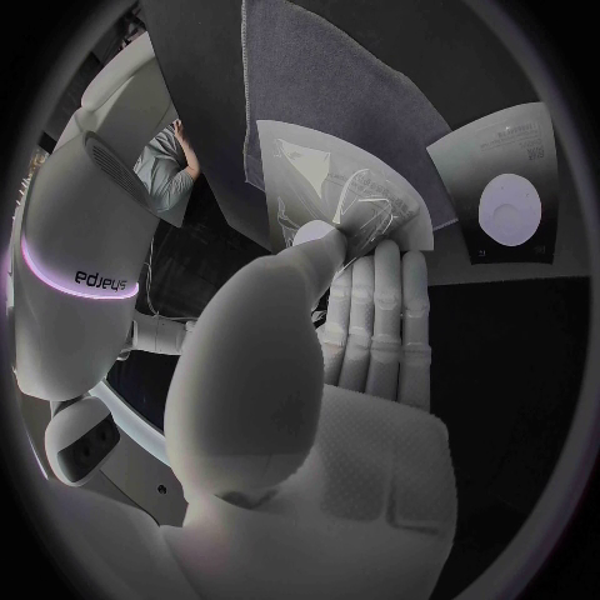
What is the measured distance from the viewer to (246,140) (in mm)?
210

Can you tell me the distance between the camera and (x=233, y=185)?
1.293 ft

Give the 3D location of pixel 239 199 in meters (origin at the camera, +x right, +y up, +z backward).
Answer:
(-0.189, 0.245, -0.454)

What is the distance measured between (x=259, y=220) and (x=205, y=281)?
1.114 metres

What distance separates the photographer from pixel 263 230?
23.31 inches

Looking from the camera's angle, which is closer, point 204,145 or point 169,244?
point 204,145

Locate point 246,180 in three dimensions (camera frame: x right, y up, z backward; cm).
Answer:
(-12.7, 22.2, -34.0)

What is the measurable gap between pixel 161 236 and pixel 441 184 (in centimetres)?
189.0

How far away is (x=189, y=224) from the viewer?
127.9 centimetres

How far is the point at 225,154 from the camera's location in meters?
0.286

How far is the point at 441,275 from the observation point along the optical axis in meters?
0.261

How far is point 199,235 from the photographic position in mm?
1317

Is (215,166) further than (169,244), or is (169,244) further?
(169,244)

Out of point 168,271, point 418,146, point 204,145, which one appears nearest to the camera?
point 418,146

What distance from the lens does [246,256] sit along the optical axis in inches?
58.92

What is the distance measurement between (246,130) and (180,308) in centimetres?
151.3

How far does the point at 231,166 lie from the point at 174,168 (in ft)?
3.050
